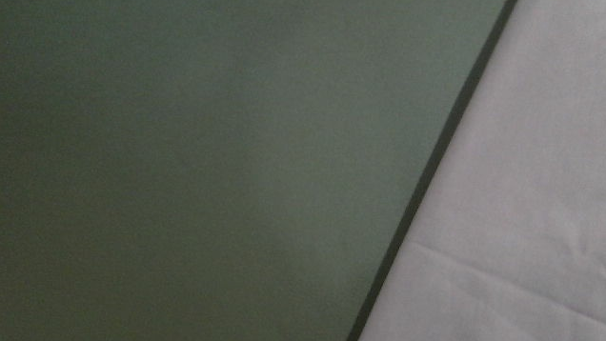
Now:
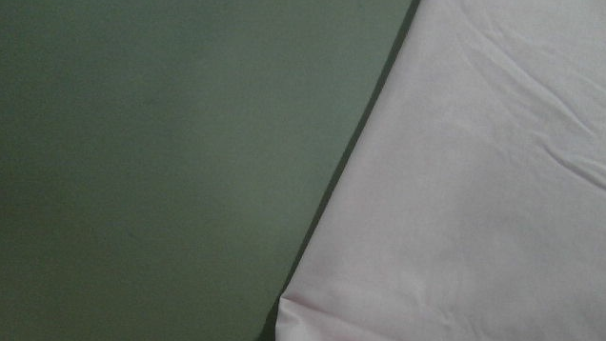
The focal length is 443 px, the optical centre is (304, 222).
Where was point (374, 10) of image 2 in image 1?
out of view
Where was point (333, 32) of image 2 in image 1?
out of view
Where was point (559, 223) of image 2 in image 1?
out of view
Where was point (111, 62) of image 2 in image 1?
out of view
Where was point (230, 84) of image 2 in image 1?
out of view
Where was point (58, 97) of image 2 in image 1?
out of view
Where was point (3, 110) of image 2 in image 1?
out of view
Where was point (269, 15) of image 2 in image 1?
out of view
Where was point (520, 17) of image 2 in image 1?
out of view
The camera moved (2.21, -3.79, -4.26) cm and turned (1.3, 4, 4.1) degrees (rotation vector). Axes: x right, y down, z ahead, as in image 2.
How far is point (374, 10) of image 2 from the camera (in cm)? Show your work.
In image 1: out of view, so can't triangulate
Depth by eye ~ 23.7 cm
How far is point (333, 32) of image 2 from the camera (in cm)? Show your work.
In image 1: out of view, so can't triangulate
Depth by eye ~ 23.2 cm
